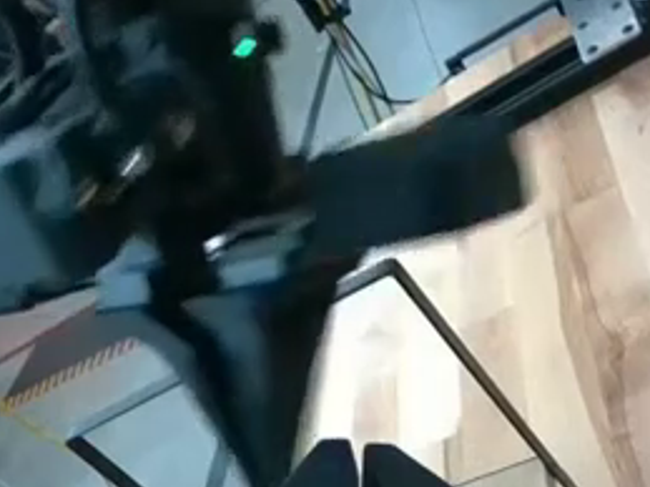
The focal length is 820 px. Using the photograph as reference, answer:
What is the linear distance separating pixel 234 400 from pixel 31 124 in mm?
102

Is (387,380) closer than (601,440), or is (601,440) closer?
(601,440)

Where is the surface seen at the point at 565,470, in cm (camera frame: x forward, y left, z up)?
(42.8, -12.8, -12.1)

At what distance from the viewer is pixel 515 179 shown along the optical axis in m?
0.209

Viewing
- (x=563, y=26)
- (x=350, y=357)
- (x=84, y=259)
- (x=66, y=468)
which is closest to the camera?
(x=84, y=259)

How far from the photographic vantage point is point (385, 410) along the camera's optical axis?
559mm

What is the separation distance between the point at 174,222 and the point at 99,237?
0.151 feet

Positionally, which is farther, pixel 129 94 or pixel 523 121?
pixel 523 121

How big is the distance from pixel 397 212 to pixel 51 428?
3285mm

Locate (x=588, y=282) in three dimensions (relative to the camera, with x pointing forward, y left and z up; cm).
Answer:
(52.9, -16.8, -2.6)

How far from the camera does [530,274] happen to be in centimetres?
57.3

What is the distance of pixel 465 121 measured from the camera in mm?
194

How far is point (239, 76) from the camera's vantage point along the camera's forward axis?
23.4 centimetres

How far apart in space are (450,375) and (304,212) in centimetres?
34.3

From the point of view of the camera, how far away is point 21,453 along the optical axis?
3203mm

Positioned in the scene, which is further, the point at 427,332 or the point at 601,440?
the point at 427,332

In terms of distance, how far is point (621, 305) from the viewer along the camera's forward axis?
0.496 m

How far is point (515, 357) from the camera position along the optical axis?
1.697 feet

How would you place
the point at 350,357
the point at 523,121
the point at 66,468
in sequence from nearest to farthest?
the point at 350,357 → the point at 523,121 → the point at 66,468

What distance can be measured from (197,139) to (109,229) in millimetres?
42

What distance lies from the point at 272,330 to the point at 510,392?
29.8cm

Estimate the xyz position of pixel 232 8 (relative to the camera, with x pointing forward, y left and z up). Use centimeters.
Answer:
(23.5, 2.6, 6.5)

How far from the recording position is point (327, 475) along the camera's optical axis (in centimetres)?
9.0
